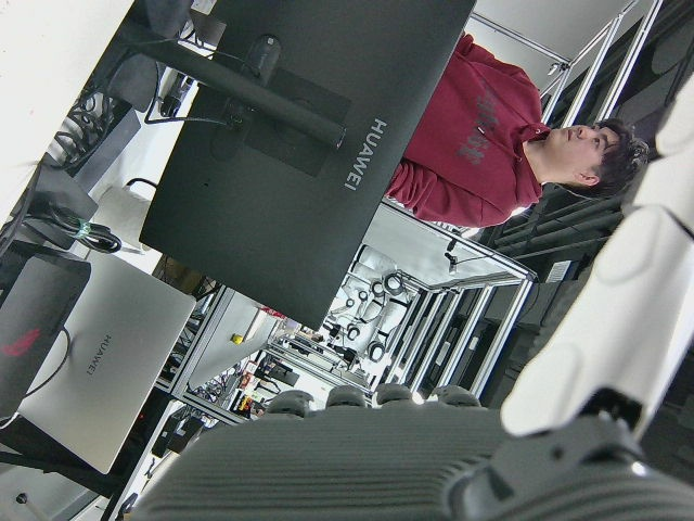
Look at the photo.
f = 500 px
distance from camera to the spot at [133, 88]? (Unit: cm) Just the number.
74.7

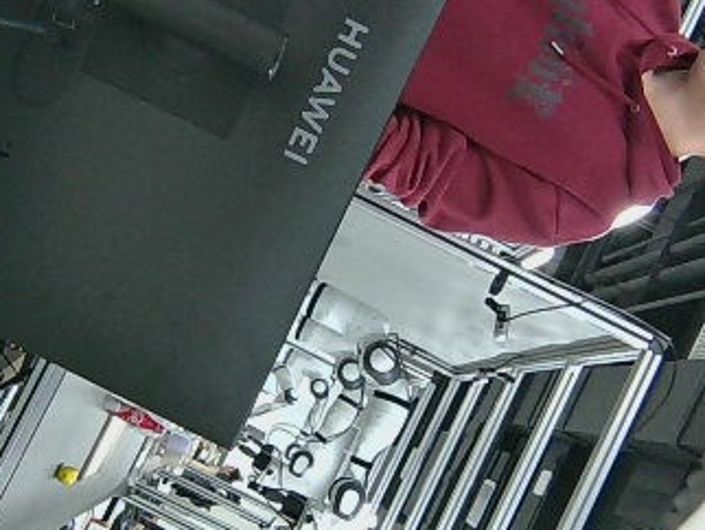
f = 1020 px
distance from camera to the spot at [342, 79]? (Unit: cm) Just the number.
73.5

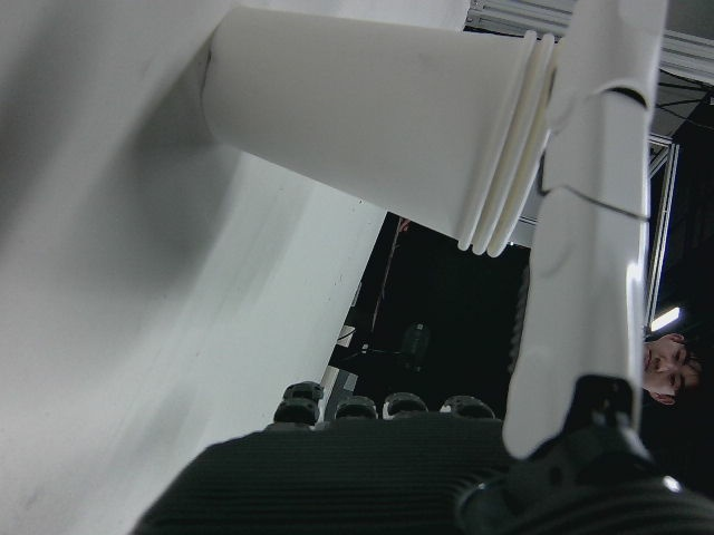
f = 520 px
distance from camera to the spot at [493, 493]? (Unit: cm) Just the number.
8.3

